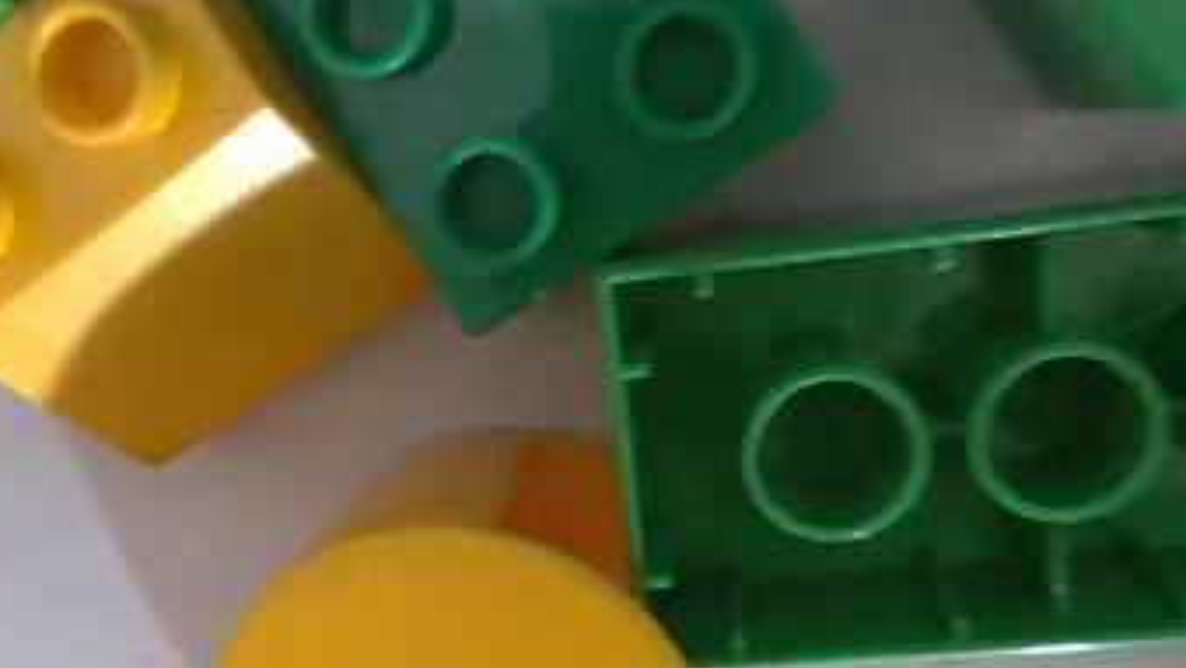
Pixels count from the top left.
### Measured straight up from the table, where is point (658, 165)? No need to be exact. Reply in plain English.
Relative to the table, the height of point (658, 165) is 2 cm.

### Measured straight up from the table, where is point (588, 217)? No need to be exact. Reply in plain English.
Point (588, 217) is 2 cm above the table.

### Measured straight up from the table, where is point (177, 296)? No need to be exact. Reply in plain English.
Measured up from the table, point (177, 296) is at 2 cm.

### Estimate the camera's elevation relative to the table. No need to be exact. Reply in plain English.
The lens's height over the table is 12 cm.

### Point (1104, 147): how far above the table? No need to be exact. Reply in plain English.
Point (1104, 147) is 0 cm above the table.

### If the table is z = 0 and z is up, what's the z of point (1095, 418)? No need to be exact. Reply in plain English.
Relative to the table, the height of point (1095, 418) is 2 cm.

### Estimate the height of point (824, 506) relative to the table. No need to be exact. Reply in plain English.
Measured up from the table, point (824, 506) is at 2 cm.

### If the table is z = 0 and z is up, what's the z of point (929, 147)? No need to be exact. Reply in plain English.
Measured up from the table, point (929, 147) is at 0 cm.

